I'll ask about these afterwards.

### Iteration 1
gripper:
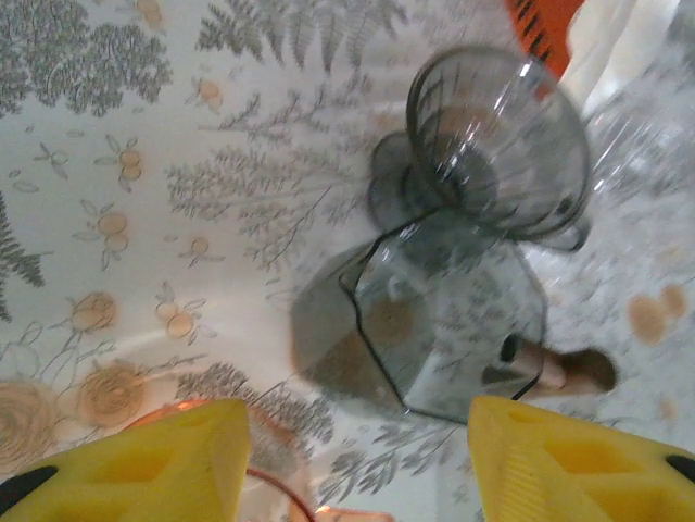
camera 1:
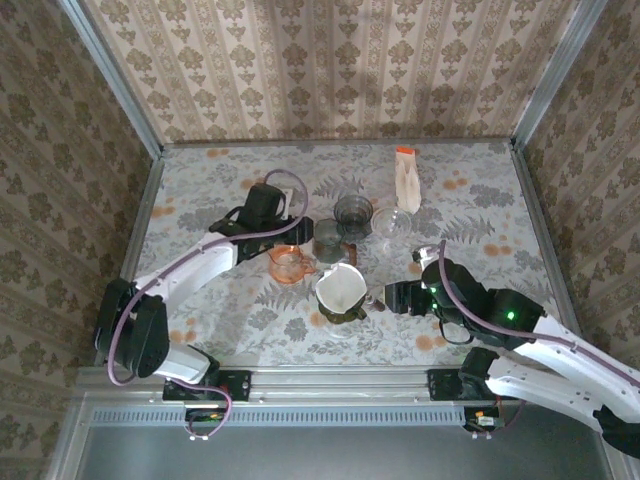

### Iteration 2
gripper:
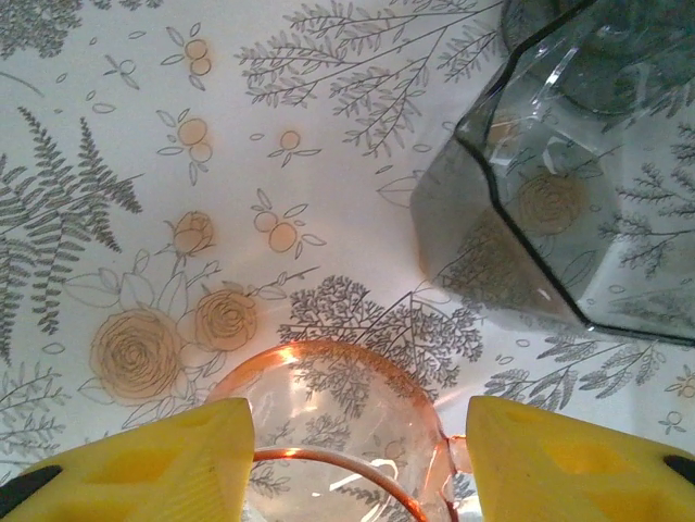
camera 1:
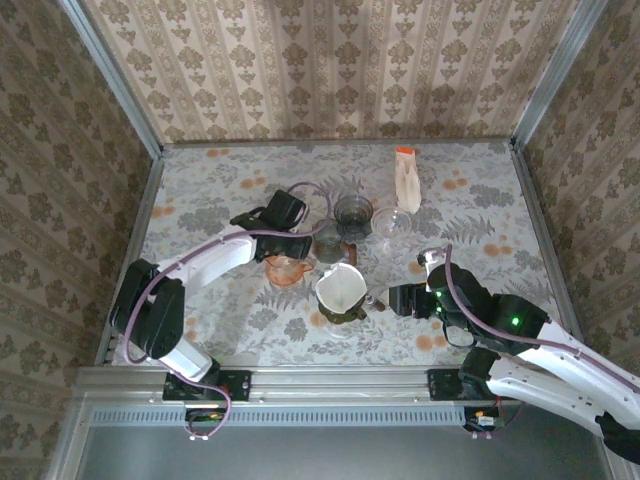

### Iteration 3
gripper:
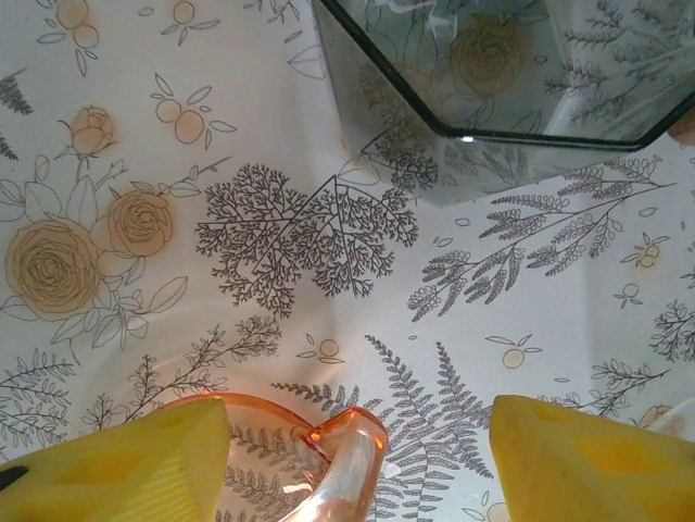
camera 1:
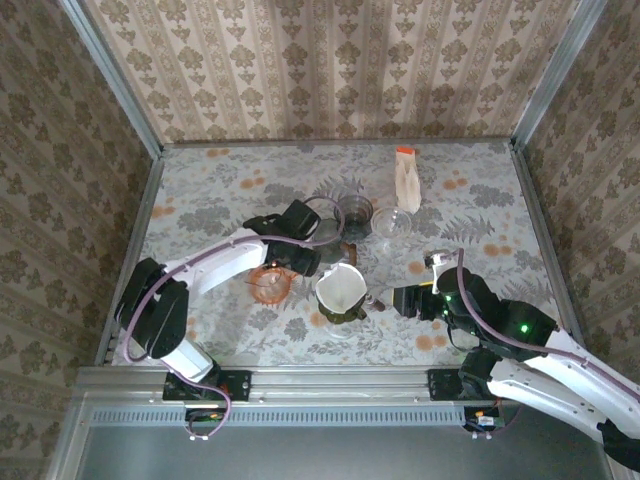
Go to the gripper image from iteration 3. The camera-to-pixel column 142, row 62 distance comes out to 16.1cm.
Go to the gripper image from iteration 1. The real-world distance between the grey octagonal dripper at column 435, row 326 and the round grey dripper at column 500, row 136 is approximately 11.9cm.
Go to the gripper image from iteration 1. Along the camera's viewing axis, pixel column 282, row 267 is 23.7cm out.
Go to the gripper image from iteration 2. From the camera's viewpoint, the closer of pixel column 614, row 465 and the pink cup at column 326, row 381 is pixel column 614, row 465.
